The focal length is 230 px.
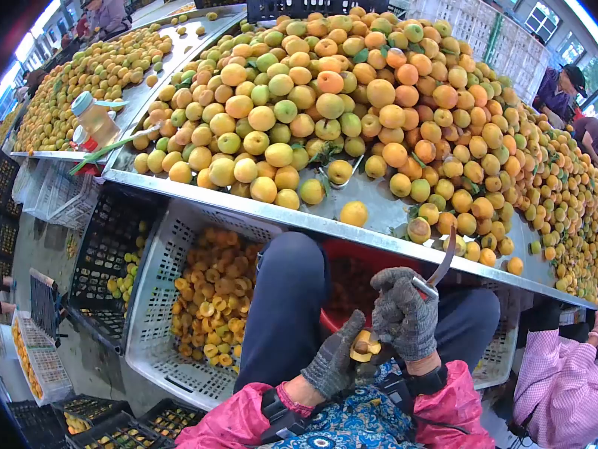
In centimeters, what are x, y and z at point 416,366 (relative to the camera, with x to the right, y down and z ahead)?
(15.3, 18.5, 23.1)

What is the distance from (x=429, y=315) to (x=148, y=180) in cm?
52.6

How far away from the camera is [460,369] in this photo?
223mm

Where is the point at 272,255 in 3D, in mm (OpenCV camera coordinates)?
(-39, 46, 341)

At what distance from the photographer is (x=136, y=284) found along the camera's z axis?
1.670 ft

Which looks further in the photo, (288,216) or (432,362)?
(288,216)

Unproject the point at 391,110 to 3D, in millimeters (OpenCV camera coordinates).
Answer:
(172, -222, 378)

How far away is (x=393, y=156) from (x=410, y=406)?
1.455ft

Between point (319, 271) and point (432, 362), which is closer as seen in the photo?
point (432, 362)

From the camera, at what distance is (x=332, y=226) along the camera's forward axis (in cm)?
36.9

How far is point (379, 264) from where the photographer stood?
80.2 cm

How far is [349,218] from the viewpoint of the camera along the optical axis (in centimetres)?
38.9

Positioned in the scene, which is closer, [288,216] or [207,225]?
[288,216]

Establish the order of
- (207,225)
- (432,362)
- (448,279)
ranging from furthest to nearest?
(207,225)
(448,279)
(432,362)

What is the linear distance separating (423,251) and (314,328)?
230mm

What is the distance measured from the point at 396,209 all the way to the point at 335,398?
378mm

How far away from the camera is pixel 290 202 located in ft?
1.307

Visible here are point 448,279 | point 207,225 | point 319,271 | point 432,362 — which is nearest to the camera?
point 432,362

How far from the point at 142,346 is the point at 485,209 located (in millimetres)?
963

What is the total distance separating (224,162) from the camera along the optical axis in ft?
1.239

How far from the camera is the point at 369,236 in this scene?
1.192 ft

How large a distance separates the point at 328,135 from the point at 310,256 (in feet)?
0.759

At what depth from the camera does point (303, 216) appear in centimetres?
37.3
